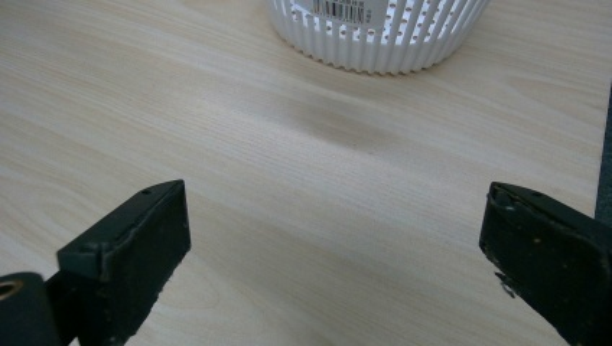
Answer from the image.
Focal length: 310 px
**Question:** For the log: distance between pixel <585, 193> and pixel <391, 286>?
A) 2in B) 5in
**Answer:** B

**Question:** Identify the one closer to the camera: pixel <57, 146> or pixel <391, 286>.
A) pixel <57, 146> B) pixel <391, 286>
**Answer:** B

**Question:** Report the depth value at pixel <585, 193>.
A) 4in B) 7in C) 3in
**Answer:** B

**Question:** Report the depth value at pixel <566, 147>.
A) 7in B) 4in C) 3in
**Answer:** A

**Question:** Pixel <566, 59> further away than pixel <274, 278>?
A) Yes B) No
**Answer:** A

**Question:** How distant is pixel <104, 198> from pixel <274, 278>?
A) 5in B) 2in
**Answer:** A

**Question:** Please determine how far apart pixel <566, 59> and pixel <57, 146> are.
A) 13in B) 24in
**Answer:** A

